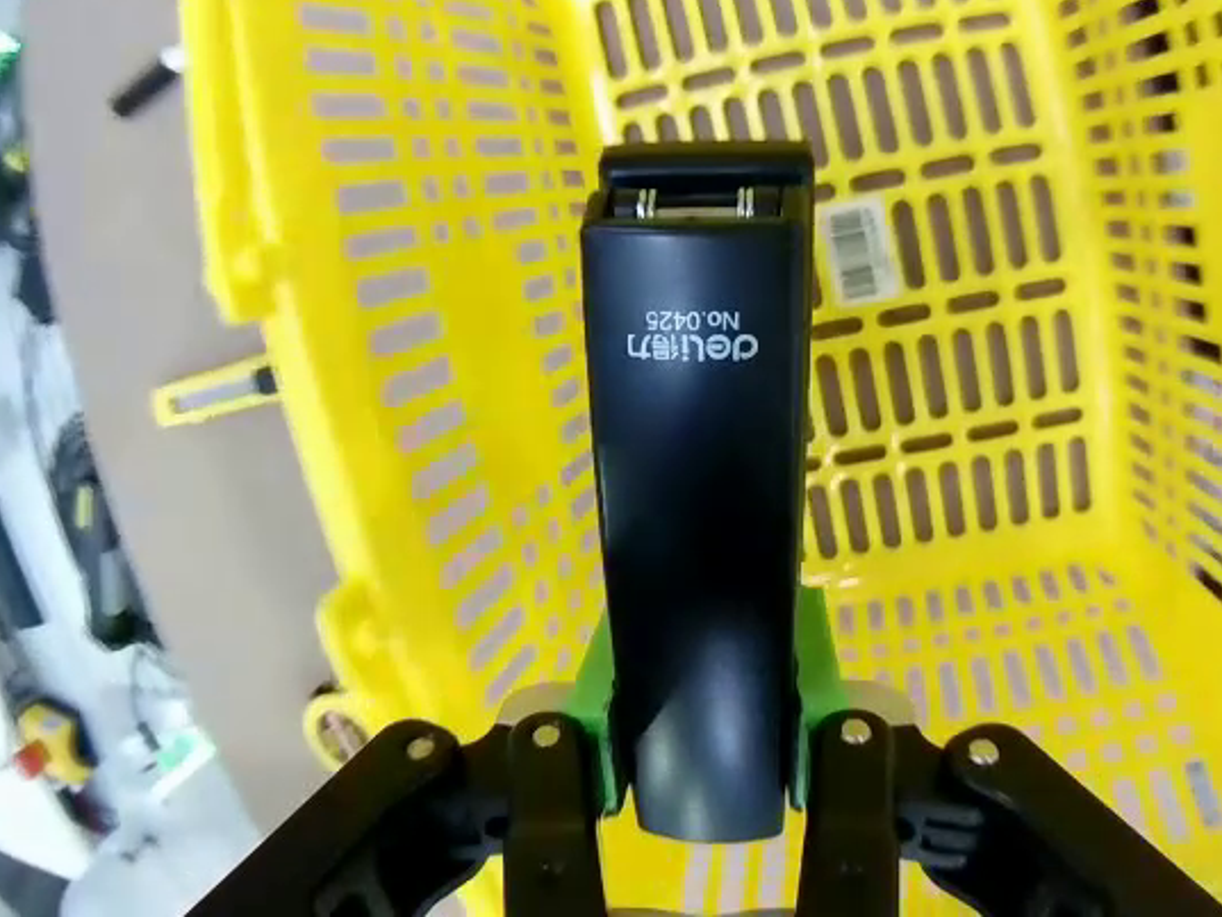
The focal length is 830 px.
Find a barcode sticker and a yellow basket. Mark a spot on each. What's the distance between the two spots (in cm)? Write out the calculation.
Barcode sticker: pixel (856, 235), depth ≈ 31.1 cm
Yellow basket: pixel (1104, 69), depth ≈ 24.5 cm
Offset across the image ≈ 9.3 cm
Depth offset = 31.1 − 24.5 = 6.6 cm
Distance = √(offset across the image² + depth offset²) = √(9.3² + 6.6²) = 11.4 cm
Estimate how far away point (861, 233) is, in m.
0.311
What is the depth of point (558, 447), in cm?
26.2
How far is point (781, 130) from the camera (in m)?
0.311
